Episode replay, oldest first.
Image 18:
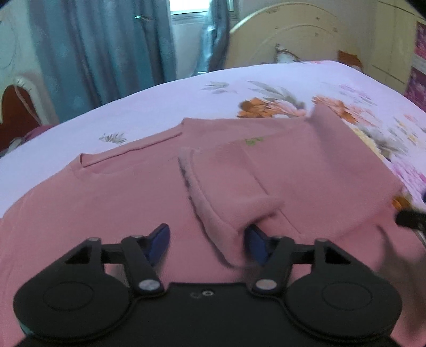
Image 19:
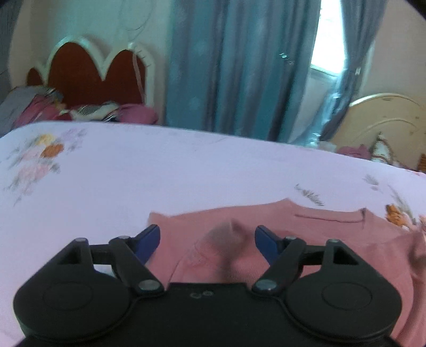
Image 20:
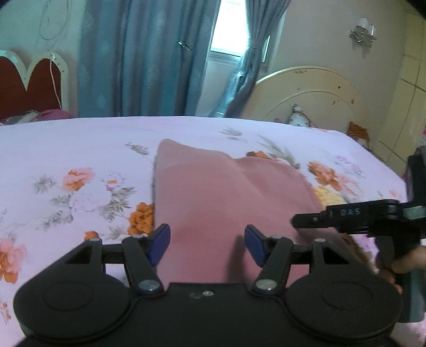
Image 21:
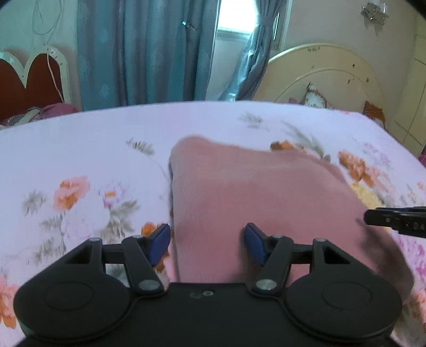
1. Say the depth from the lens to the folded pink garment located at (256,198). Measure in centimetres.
19.0
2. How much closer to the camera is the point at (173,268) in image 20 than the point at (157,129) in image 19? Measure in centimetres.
26.5
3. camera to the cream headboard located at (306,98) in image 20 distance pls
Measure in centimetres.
137.4
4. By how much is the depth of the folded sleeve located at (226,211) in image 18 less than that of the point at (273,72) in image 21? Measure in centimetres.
100.3
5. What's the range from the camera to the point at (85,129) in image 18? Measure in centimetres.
31.5
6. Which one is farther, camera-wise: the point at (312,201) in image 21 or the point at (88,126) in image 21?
point at (88,126) in image 21
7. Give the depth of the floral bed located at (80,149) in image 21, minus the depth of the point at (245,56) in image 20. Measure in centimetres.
-83.0
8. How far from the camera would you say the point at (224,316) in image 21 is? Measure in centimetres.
4.7
